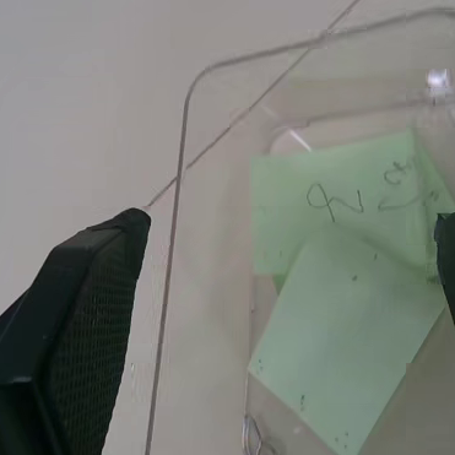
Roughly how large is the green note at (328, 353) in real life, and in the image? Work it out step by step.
Real size: about 6.2 cm
Opposite edges: (296, 411), (385, 254)
Apparent size = sqrt((385 - 296)^2 + (411 - 254)^2) = 180 px
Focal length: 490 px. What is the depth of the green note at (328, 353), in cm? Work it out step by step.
Depth = focal length * real size / apparent size = 490 * 6.2 / 180 = 16.9 cm
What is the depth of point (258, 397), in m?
0.181
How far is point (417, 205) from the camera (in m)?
0.161
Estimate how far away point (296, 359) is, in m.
0.170
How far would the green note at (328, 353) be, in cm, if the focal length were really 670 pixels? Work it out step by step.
Depth = focal length * real size / apparent size = 670 * 6.2 / 180 = 23.1 cm
